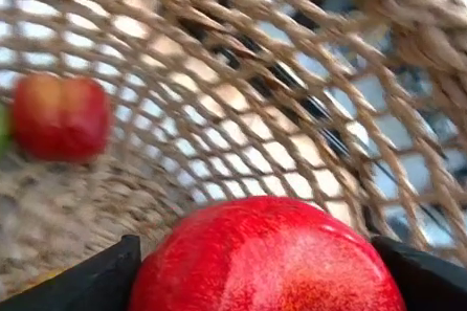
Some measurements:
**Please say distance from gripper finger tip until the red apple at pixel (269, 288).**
3.3 cm.

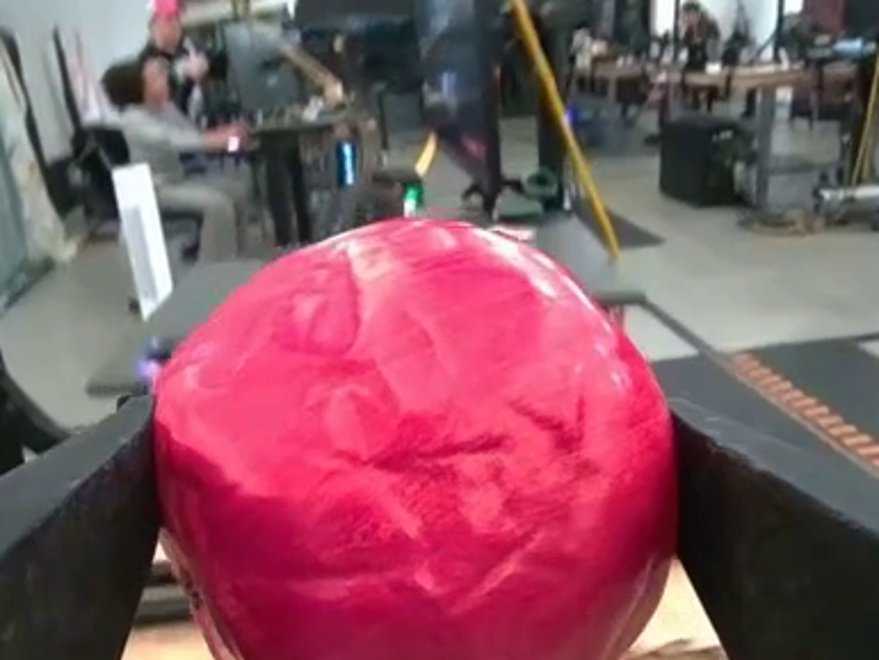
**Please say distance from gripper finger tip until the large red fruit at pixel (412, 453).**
2.6 cm.

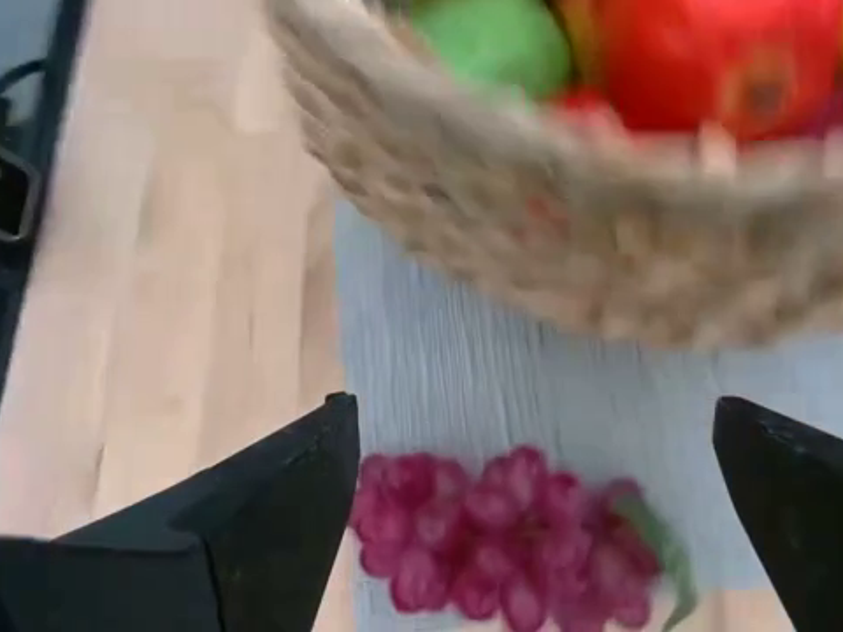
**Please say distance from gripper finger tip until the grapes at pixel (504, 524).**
11.6 cm.

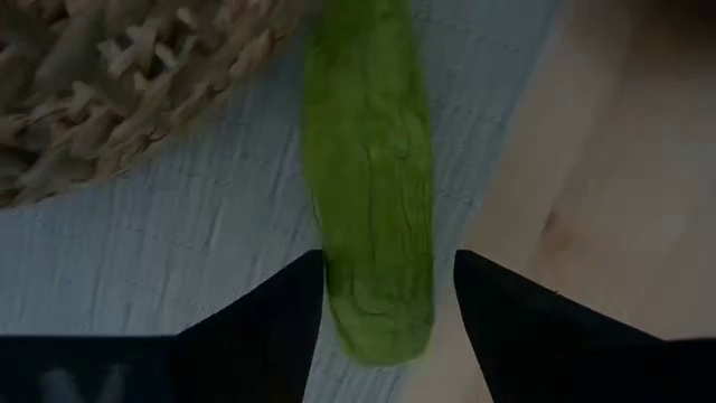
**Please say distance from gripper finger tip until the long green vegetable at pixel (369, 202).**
2.1 cm.

